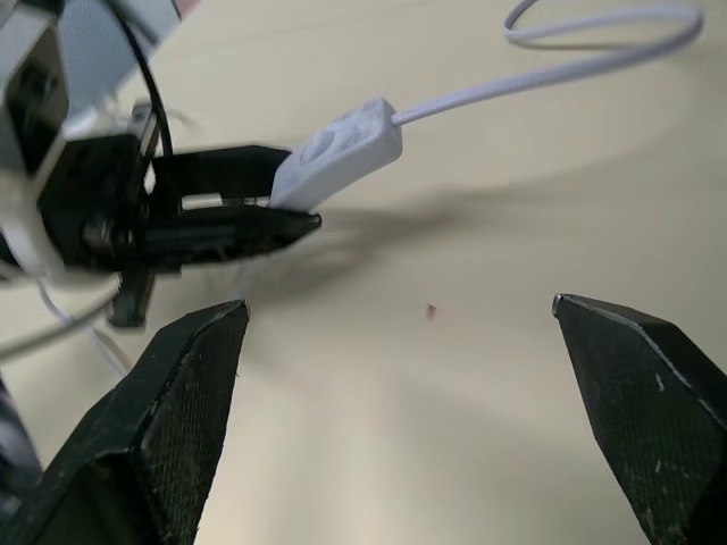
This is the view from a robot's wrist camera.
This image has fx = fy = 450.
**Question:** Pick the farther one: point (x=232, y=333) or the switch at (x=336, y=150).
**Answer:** The switch at (x=336, y=150).

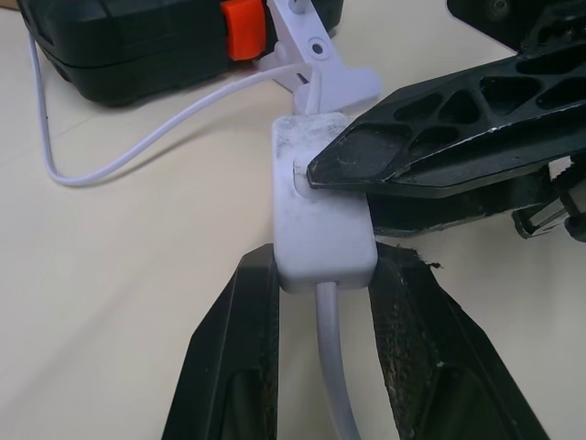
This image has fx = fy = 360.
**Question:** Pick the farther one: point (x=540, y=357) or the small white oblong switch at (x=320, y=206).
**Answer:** Point (x=540, y=357).

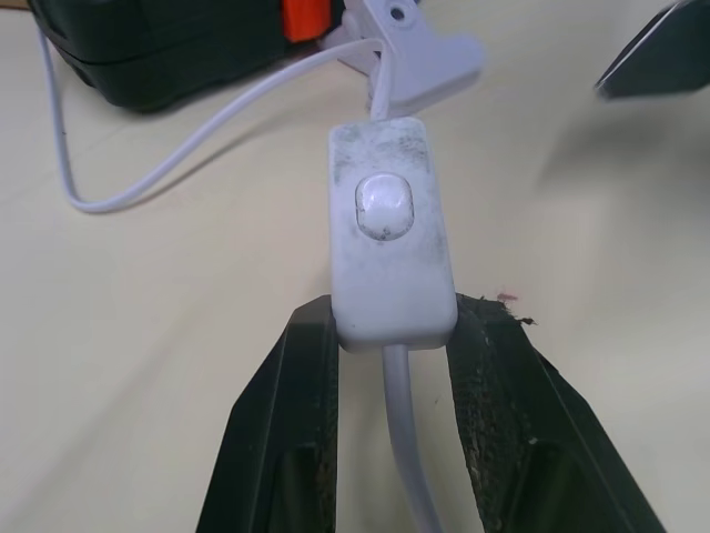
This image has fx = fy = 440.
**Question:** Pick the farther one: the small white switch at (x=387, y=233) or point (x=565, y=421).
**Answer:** The small white switch at (x=387, y=233).

